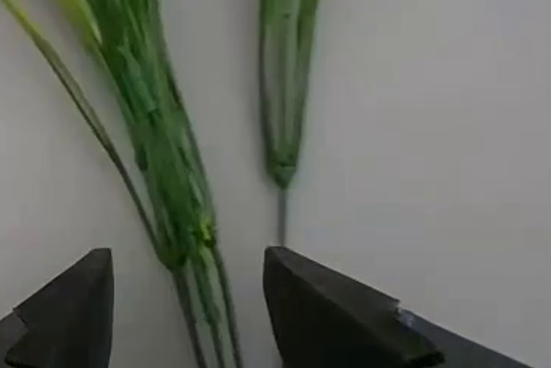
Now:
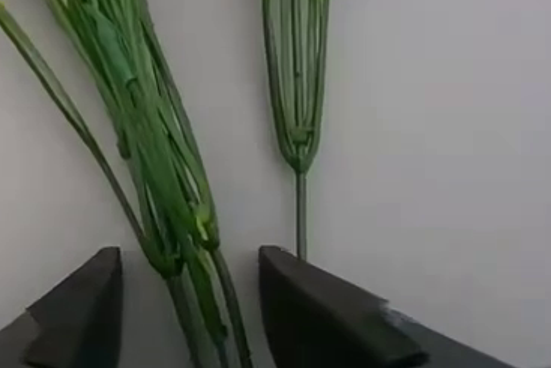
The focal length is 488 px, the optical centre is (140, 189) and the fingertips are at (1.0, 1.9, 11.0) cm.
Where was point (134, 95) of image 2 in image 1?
[154, 121]
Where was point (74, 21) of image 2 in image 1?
[108, 59]
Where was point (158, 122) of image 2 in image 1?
[172, 142]
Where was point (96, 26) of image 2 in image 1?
[127, 64]
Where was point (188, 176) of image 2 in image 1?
[194, 185]
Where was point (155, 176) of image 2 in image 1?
[167, 186]
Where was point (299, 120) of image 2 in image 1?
[284, 144]
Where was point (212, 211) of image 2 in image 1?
[213, 215]
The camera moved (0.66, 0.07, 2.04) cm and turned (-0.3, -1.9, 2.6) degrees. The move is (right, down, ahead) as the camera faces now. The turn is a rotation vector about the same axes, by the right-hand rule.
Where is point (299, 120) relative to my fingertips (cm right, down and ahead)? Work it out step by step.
In image 1: (284, 144)
Lens distortion: small
Without the rotation = (284, 144) rotated by (0.3, 1.9, -2.6) degrees = (300, 134)
Disparity in y = 134 − 120 = 14 px
Pixels from centre = 134 − 189 = -55 px
Depth = (focal length × move down − pixels from centre × move ahead) ÷ disparity = (488 × 0.07 − (-55) × 2.04) ÷ 14 = (34.16 − (-112.2)) ÷ 14 = 146.36 ÷ 14 = 10.5 cm
Right of the camera = (x − centre x) × depth ÷ focal length = (299 − 140) × 10.5 ÷ 488 = 3.4 cm
Down from the camera = (y − centre y) × depth ÷ focal length = (120 − 189) × 10.5 ÷ 488 = -1.5 cm
Offset = (right, down, depth) − fingertips = (3.4, -1.5, 10.5) − (1.0, 1.9, 11.0) = (2.4, -3.4, -0.5) cm
Between the fingers? no
